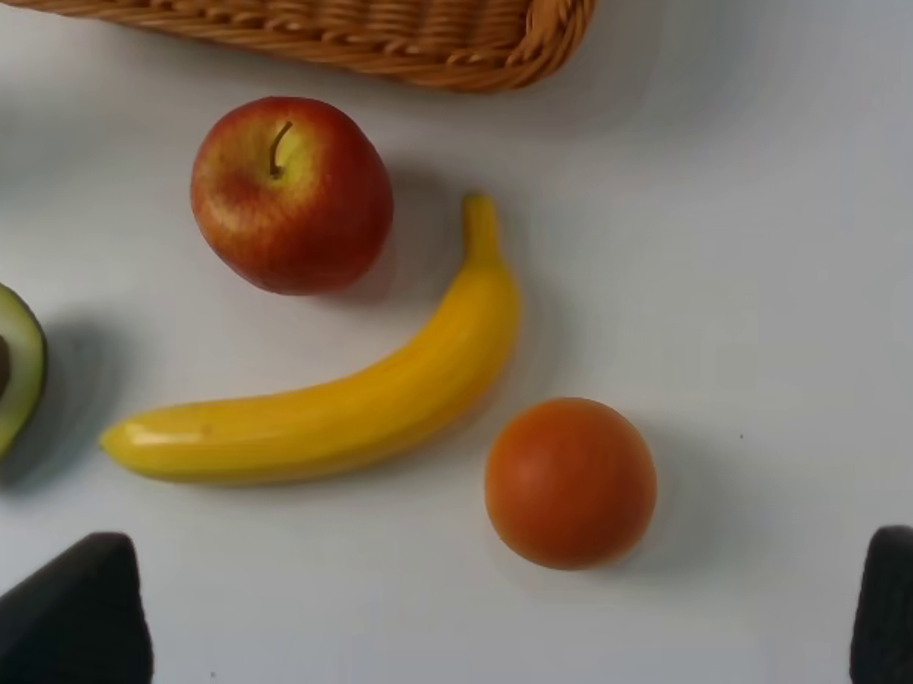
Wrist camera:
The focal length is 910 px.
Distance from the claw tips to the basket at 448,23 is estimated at 34.5 cm.
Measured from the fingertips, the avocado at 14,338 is 32.6 cm away.
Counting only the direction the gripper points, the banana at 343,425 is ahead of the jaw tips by 21.8 cm.
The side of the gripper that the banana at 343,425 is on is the left.
